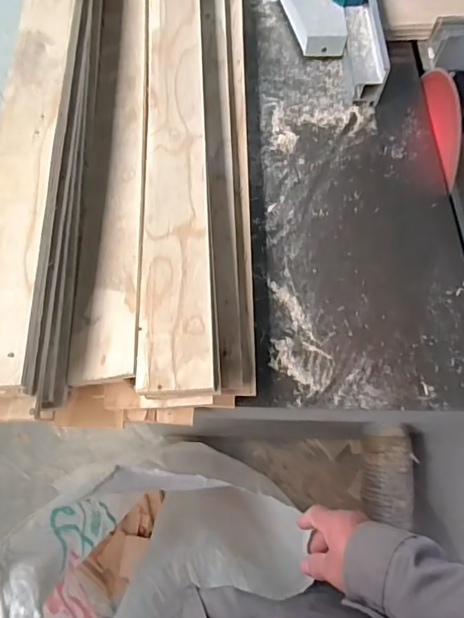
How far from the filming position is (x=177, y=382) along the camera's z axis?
549 mm

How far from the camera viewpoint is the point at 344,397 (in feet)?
2.131

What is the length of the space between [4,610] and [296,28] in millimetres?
1059

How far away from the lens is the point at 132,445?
1.363m

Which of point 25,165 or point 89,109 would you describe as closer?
point 25,165

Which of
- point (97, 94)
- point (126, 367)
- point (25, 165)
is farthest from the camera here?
point (97, 94)

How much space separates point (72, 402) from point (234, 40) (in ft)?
2.390

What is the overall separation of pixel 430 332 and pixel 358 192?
0.838 feet

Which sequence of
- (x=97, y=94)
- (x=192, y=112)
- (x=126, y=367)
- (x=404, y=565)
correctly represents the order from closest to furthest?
(x=404, y=565), (x=126, y=367), (x=192, y=112), (x=97, y=94)

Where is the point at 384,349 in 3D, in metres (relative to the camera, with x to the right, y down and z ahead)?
(0.210, 0.056, 0.681)

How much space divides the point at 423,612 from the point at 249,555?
371 mm

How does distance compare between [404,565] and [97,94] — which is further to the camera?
[97,94]

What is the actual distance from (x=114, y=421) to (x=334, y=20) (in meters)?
0.821

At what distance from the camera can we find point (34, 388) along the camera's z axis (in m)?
0.545

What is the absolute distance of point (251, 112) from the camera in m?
0.864

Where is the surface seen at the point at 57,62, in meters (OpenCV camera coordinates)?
(-0.279, -0.393, 0.732)

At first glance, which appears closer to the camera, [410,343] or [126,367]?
[126,367]

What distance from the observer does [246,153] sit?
0.784m

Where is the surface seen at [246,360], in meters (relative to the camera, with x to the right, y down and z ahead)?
(0.017, 0.067, 0.630)

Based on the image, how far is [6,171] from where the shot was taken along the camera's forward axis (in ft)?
2.056

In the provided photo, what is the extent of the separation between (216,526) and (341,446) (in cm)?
64.1

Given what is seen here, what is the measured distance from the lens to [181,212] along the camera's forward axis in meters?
0.660

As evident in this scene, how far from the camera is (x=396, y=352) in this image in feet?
2.234
